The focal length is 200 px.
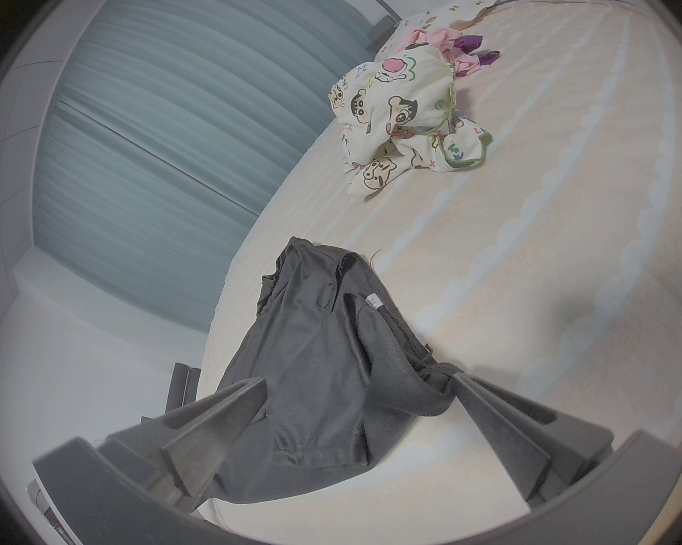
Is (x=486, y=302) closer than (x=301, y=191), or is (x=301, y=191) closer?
(x=486, y=302)

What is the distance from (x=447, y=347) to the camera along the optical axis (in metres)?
0.116

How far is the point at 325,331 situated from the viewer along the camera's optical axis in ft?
0.687

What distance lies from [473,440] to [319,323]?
179 millimetres

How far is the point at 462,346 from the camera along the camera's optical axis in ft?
0.354

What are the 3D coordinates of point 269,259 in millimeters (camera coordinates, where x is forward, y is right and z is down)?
(525, -189, -35)

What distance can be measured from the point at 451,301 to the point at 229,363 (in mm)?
526

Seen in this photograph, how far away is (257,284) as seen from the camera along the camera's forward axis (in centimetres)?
52.1

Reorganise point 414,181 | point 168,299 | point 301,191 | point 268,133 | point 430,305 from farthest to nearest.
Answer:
point 168,299 → point 268,133 → point 301,191 → point 414,181 → point 430,305

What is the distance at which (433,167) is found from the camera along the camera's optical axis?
0.194 meters

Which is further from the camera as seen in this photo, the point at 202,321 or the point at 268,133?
the point at 202,321

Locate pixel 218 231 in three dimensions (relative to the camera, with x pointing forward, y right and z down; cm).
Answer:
(156.5, -103.4, -35.2)

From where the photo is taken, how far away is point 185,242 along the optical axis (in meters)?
1.532

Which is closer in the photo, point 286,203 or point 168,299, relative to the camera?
point 286,203

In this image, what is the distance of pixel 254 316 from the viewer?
0.430 metres

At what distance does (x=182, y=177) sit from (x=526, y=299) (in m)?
1.891

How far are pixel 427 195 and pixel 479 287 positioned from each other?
0.116m

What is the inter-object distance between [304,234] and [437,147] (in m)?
0.289

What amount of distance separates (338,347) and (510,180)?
0.689 ft

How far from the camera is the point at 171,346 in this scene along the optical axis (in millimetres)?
1775

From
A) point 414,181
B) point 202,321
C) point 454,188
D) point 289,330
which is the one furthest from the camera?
point 202,321

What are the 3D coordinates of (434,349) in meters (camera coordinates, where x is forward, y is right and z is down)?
(0.121, 0.062, 0.051)

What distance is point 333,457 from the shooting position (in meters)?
0.124
